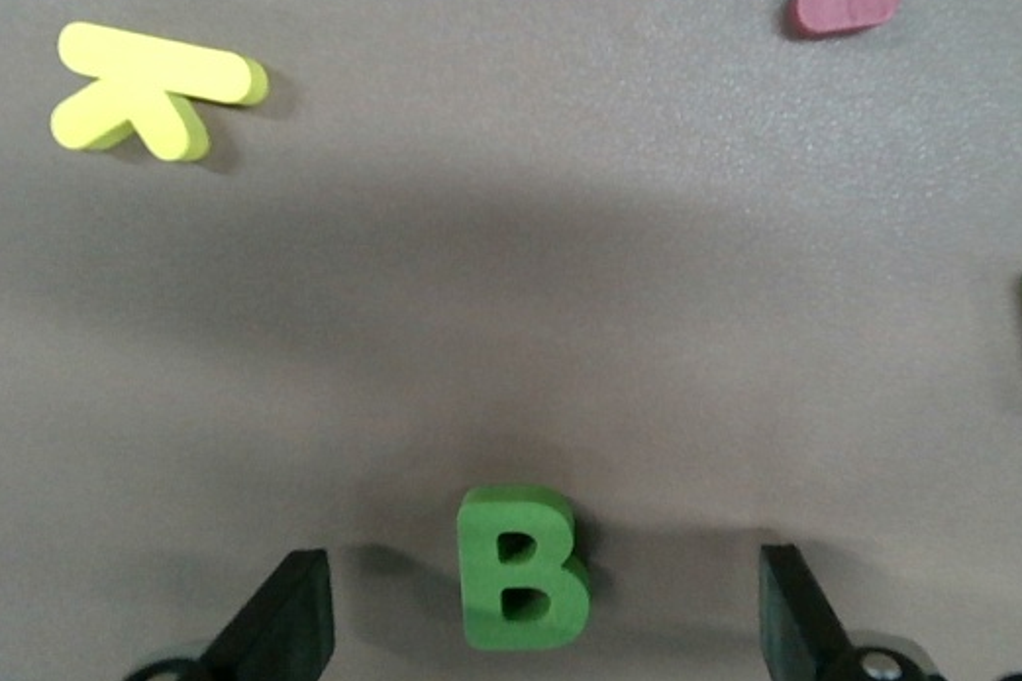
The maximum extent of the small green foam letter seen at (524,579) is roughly 32 millimeters.
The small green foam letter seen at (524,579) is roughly 23 millimeters across.
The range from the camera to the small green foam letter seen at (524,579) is 144 millimeters.
